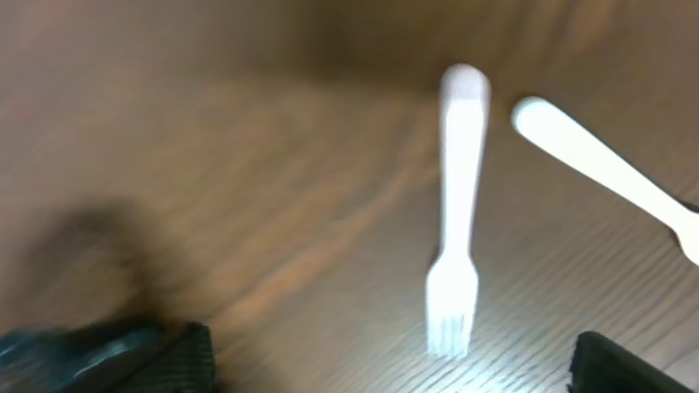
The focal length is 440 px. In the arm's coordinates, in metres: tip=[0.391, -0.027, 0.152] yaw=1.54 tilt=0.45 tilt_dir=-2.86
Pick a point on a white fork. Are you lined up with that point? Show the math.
White fork: pixel (451, 280)
Spot straight below the gripper: (430, 262)
Error right in the picture: about 0.012 m
Error up in the picture: about -0.010 m
Picture right, in the arm's axes = (cos(yaw), sin(yaw)) = (cos(1.54), sin(1.54)) = (0.031, 1.000)
Picture up, in the arm's axes = (-sin(yaw), cos(yaw)) = (-1.000, 0.031)
Move = error right * picture right + error up * picture up = 0.012 * (0.031, 1.000) + (-0.010) * (-1.000, 0.031) = (0.010, 0.012) m
Goal = tip + move = (0.391, -0.027) + (0.010, 0.012) = (0.401, -0.015) m
Distance to move = sqrt(0.010^2 + 0.012^2) = 0.016 m
Lined up (within 0.02 m)? 0.016 < 0.02, so yes
